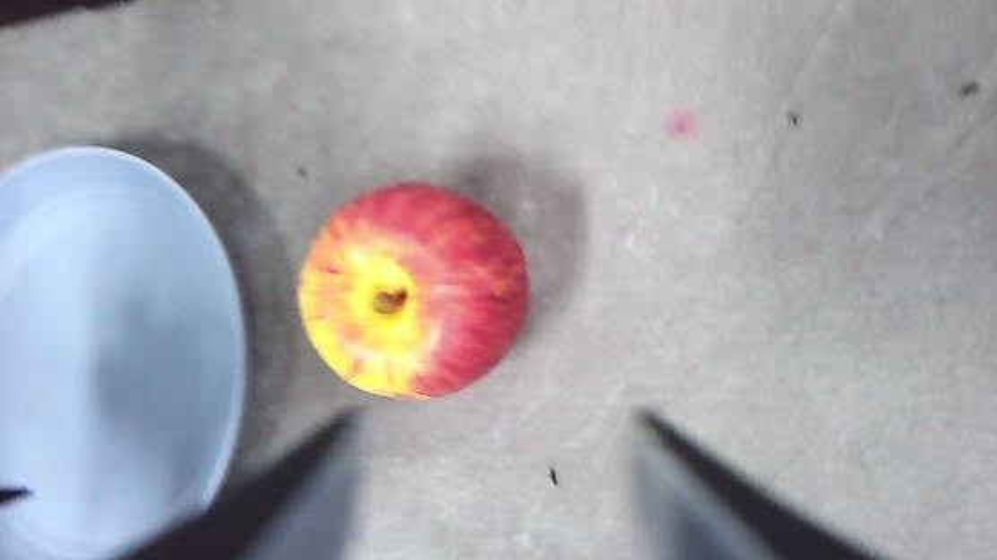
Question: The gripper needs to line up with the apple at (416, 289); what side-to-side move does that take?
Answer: 2.6 cm to the left

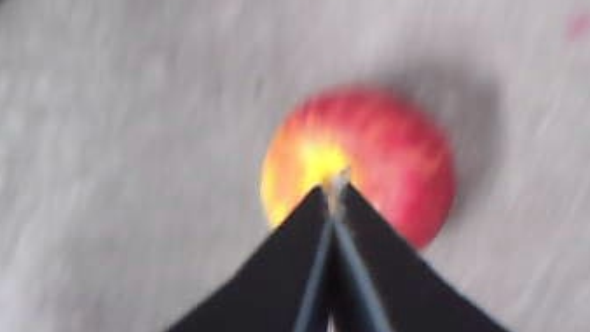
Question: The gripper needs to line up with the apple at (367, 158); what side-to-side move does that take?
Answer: 1.2 cm to the right

